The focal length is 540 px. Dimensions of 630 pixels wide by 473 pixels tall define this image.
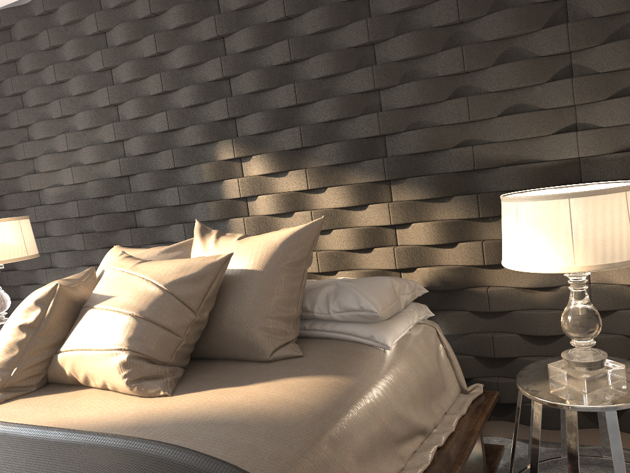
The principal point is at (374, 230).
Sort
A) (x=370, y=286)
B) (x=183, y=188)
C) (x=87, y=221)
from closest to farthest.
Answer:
(x=370, y=286)
(x=183, y=188)
(x=87, y=221)

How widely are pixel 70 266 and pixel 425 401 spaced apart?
249 cm

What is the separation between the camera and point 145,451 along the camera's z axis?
1276 millimetres

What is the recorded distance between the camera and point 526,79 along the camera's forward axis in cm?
209

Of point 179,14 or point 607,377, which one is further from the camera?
point 179,14

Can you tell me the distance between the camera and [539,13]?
206cm

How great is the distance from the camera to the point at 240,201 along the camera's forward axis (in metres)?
2.77

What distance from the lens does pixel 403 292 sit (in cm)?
225

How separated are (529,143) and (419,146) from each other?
1.47 ft

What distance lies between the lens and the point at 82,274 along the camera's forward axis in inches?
87.9

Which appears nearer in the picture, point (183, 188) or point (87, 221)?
point (183, 188)

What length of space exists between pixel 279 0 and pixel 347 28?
37 cm

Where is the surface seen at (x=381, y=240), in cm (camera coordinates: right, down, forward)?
(3, 4, 247)

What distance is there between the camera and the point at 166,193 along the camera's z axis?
2.95 m

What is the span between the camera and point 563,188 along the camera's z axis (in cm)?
193

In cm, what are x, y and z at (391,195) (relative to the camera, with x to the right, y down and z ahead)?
(8, -16, 243)

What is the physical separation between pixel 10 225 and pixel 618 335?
2.93m

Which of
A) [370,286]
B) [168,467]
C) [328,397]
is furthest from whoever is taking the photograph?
[370,286]

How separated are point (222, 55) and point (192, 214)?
0.85 metres

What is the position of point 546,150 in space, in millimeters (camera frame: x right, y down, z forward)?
(671, -315, 2116)

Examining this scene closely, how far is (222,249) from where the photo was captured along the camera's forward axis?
2065 millimetres

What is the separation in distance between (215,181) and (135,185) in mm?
576

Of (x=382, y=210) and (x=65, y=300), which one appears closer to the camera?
(x=65, y=300)
